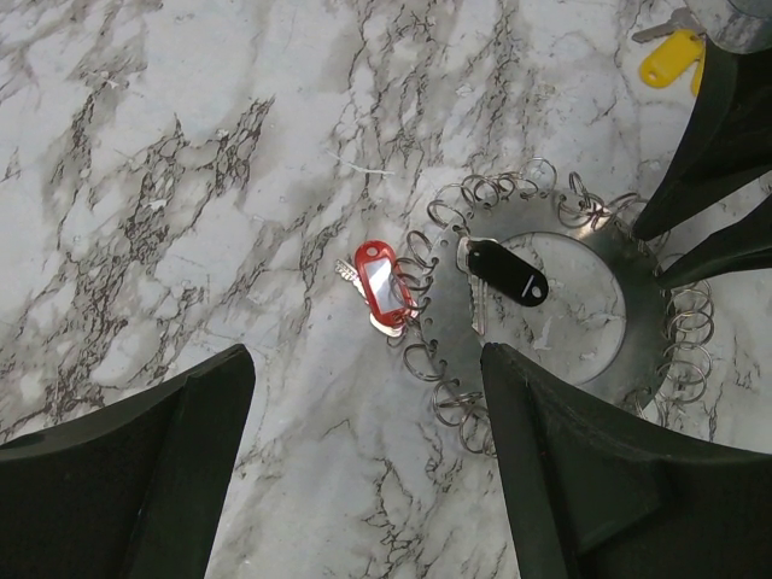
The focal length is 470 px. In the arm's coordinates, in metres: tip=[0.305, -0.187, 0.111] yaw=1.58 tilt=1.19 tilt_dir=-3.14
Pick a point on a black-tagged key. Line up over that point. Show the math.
Black-tagged key: at (491, 262)
Where the gripper would land: (373, 390)
Offset right in the image ~ 0.064 m
Offset up in the image ~ 0.066 m
Image right, in the arm's axes = (cos(yaw), sin(yaw)) = (cos(1.58), sin(1.58)) = (-0.009, 1.000)
Image up, in the arm's axes = (-sin(yaw), cos(yaw)) = (-1.000, -0.009)
Move = offset right * image right + offset up * image up = 0.064 * (-0.009, 1.000) + 0.066 * (-1.000, -0.009) = (-0.067, 0.063) m
Target = tip + move = (0.305, -0.187) + (-0.067, 0.063) = (0.238, -0.124) m
Length of the move = sqrt((-0.067)**2 + 0.063**2) = 0.092 m
Lined up before moving (within 0.02 m)? 0.092 >= 0.02, so no
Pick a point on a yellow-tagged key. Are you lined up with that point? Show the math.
Yellow-tagged key: at (682, 48)
Where the gripper would land: (373, 390)
Offset right in the image ~ 0.198 m
Offset up in the image ~ 0.213 m
Image right, in the arm's axes = (cos(yaw), sin(yaw)) = (cos(1.58), sin(1.58)) = (-0.009, 1.000)
Image up, in the arm's axes = (-sin(yaw), cos(yaw)) = (-1.000, -0.009)
Move = offset right * image right + offset up * image up = 0.198 * (-0.009, 1.000) + 0.213 * (-1.000, -0.009) = (-0.215, 0.196) m
Target = tip + move = (0.305, -0.187) + (-0.215, 0.196) = (0.090, 0.009) m
Length of the move = sqrt((-0.215)**2 + 0.196**2) = 0.291 m
Lined up (within 0.02 m)? 0.291 >= 0.02, so no
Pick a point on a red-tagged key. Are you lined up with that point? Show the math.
Red-tagged key: at (387, 292)
Where the gripper would land: (373, 390)
Offset right in the image ~ 0.007 m
Offset up in the image ~ 0.051 m
Image right, in the arm's axes = (cos(yaw), sin(yaw)) = (cos(1.58), sin(1.58)) = (-0.009, 1.000)
Image up, in the arm's axes = (-sin(yaw), cos(yaw)) = (-1.000, -0.009)
Move = offset right * image right + offset up * image up = 0.007 * (-0.009, 1.000) + 0.051 * (-1.000, -0.009) = (-0.051, 0.007) m
Target = tip + move = (0.305, -0.187) + (-0.051, 0.007) = (0.254, -0.180) m
Length of the move = sqrt((-0.051)**2 + 0.007**2) = 0.051 m
Lined up (within 0.02 m)? 0.051 >= 0.02, so no
